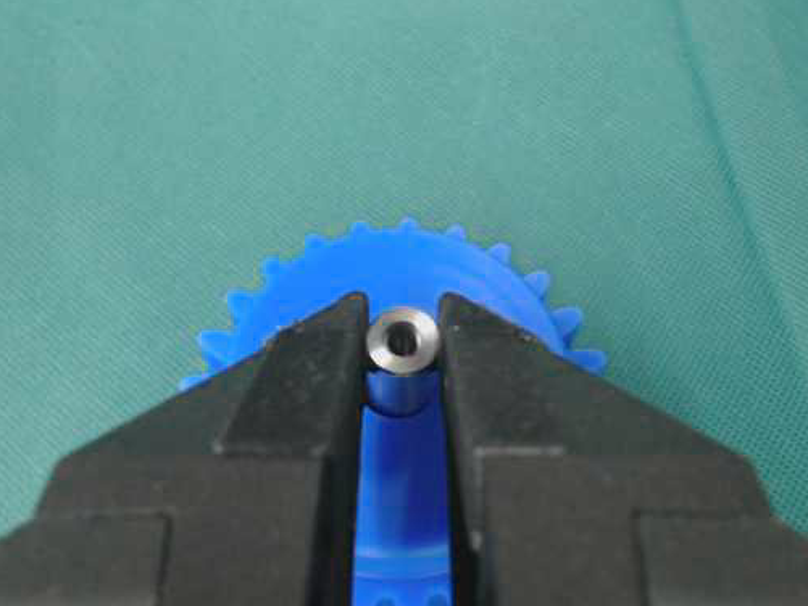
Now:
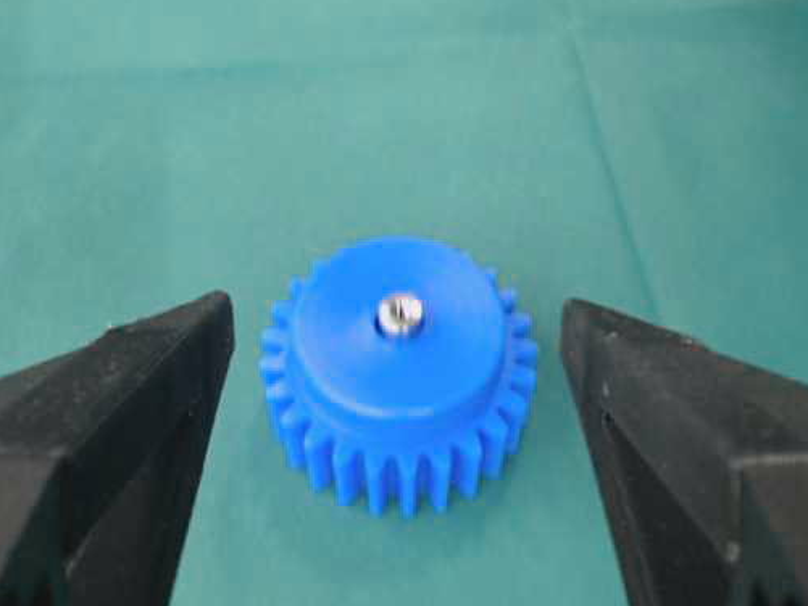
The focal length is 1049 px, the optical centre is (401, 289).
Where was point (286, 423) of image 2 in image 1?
hidden
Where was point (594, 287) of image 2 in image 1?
[686, 277]
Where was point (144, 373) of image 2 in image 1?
on the gripper
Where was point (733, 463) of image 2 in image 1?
on the gripper
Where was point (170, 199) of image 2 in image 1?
[62, 139]
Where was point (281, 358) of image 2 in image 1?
hidden
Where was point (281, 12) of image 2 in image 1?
out of view
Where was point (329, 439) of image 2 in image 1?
hidden
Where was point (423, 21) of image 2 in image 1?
out of view
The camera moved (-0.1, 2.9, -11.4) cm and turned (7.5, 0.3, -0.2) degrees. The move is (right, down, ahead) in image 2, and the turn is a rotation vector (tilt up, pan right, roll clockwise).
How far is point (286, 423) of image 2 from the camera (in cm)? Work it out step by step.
In image 1: hidden, so can't triangulate
Depth by eye ≈ 28.6 cm
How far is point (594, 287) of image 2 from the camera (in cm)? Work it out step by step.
In image 1: (686, 277)
Lens distortion: small
Corrected for the turn = (686, 277) rotated by (-7.5, -0.3, 0.2) degrees = (682, 416)
Shift in y = 416 - 287 = 129 px
Pixels from centre = 416 - 289 = 127 px
Depth = (focal length × move down - pixels from centre × move ahead) / shift = (1049 × 2.9 - 127 × (-11.4)) / 129 = (3042.1 - (-1447.8)) / 129 = 4489.9 / 129 = 34.8 cm
